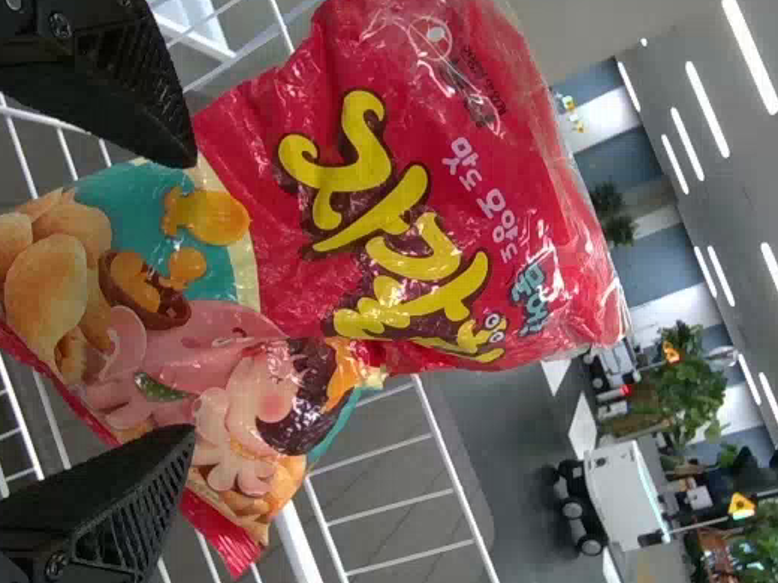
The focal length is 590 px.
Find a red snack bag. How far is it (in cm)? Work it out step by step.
Location: (403, 174)
Opposite edges: (252, 242), (555, 124)
Apparent size = √((555 − 252)² + (242 − 124)²) = 325 px
Actual size ≈ 11.1 cm
Distance = focal length × actual size ÷ apparent size = 590 × 11.1 ÷ 325 = 20.2 cm
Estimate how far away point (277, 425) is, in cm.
21.1
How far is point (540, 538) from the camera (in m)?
3.880
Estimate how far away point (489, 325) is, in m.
0.202
